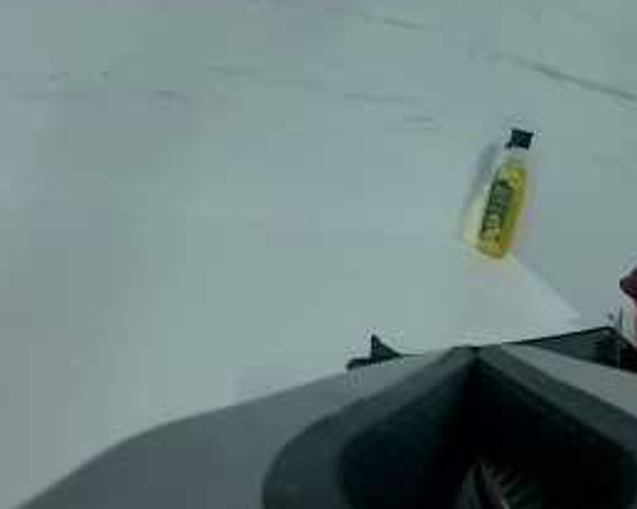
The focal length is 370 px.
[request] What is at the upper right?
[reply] It's a small bottle of yellow liquid with a dark cap.
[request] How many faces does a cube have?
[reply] A cube has six faces.
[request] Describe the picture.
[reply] A small bottle of yellow liquid lies on a pale surface with faint dark streaks, with a grey and black gripper at the bottom and part of a dark red object at the right edge.
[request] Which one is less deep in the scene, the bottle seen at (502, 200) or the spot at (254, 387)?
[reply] The spot at (254, 387).
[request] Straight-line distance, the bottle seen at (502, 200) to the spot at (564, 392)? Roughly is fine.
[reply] 51 centimeters.
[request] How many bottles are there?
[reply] There is one bottle.
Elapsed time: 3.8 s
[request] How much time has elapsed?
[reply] 3.8 seconds.
